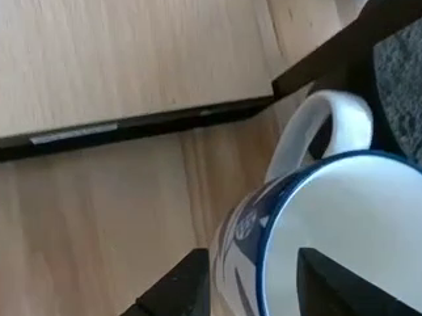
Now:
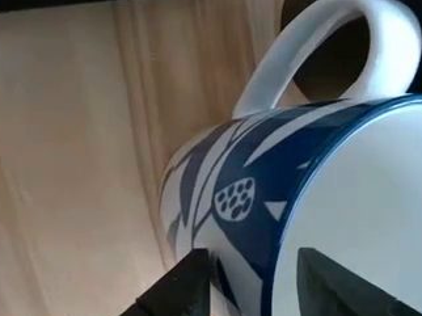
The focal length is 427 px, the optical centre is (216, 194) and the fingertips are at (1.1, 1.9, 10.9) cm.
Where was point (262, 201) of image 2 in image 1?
[258, 219]
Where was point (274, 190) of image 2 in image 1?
[265, 211]
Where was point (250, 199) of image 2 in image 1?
[253, 221]
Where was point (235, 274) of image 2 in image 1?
[246, 280]
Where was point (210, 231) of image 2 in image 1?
[232, 252]
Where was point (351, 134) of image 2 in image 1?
[313, 175]
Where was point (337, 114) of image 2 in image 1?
[308, 165]
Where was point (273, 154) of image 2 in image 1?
[269, 194]
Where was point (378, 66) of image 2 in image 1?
[338, 136]
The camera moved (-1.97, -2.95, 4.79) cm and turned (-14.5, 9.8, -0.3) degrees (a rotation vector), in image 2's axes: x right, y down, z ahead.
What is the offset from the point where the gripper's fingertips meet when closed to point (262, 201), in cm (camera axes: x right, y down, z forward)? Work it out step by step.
Match in image 1: (258, 219)
Lens distortion: small
Without the rotation = (258, 219) rotated by (14.5, -9.8, 0.3) degrees = (185, 110)
Disparity in y = 110 - 201 = -91 px
Pixels from centre = 110 - 194 = -84 px
Depth = (focal length * move down - pixels from centre * move ahead) / disparity = (427 * (-2.95) - (-84) * 4.79) / (-91) = (-1259.65 - (-402.36)) / (-91) = -857.29 / (-91) = 9.4 cm
Right of the camera = (x - centre x) * depth / focal length = (262 - 216) * 9.4 / 427 = 1.0 cm
Down from the camera = (y - centre y) * depth / focal length = (201 - 194) * 9.4 / 427 = 0.2 cm
From the fingertips = (right, down, depth) - fingertips = (1.0, 0.2, 9.4) - (1.1, 1.9, 10.9) = (-0.1, -1.7, -1.5) cm
Would closing now pinch that exact spot? no
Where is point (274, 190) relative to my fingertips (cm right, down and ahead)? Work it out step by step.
Match in image 1: (265, 211)
Lens distortion: small
Without the rotation = (265, 211) rotated by (14.5, -9.8, 0.3) degrees = (192, 102)
Disparity in y = 102 - 190 = -88 px
Pixels from centre = 102 - 194 = -92 px
Depth = (focal length * move down - pixels from centre * move ahead) / disparity = (427 * (-2.95) - (-92) * 4.79) / (-88) = (-1259.65 - (-440.68)) / (-88) = -818.97 / (-88) = 9.3 cm
Right of the camera = (x - centre x) * depth / focal length = (274 - 216) * 9.3 / 427 = 1.3 cm
Down from the camera = (y - centre y) * depth / focal length = (190 - 194) * 9.3 / 427 = -0.1 cm
From the fingertips = (right, down, depth) - fingertips = (1.3, -0.1, 9.3) - (1.1, 1.9, 10.9) = (0.2, -2.0, -1.6) cm
Would closing now pinch that exact spot? no
